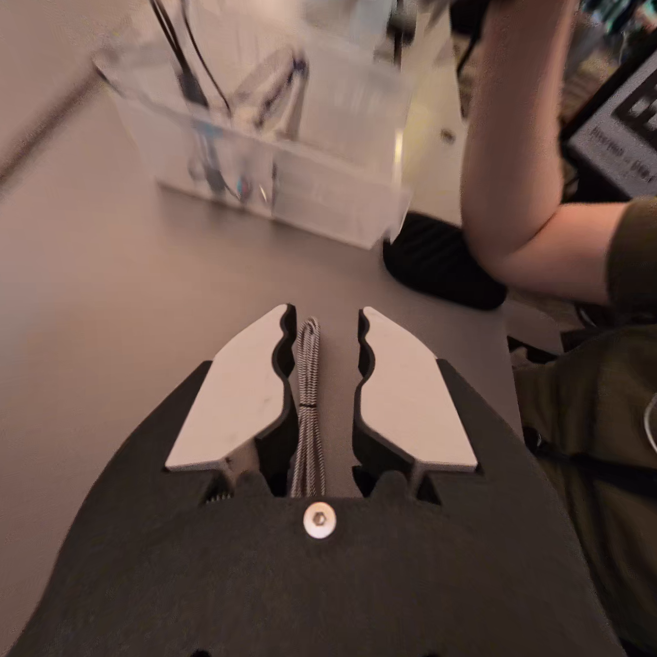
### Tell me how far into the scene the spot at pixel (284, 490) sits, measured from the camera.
about 0.232 metres

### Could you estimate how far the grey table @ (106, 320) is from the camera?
about 0.248 metres

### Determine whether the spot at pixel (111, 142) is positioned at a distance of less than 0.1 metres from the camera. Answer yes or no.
no

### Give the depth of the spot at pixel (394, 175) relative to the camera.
about 0.356 metres

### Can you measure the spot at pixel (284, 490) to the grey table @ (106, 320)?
about 0.218 metres

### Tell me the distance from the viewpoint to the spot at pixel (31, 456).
about 0.200 metres

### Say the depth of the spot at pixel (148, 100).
about 0.228 metres

